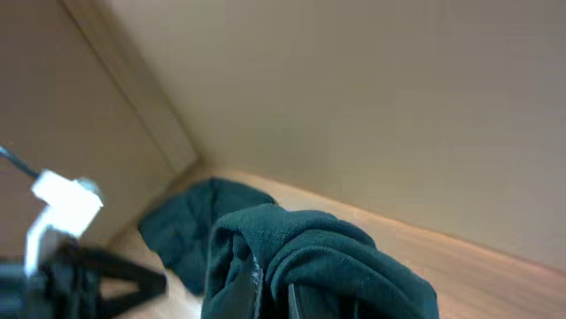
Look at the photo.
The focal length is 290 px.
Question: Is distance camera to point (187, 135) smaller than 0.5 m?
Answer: nope

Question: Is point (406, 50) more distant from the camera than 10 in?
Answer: yep

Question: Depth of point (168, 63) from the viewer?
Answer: I'd say 786 mm.

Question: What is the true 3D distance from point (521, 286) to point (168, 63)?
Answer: Looks like 944 mm.

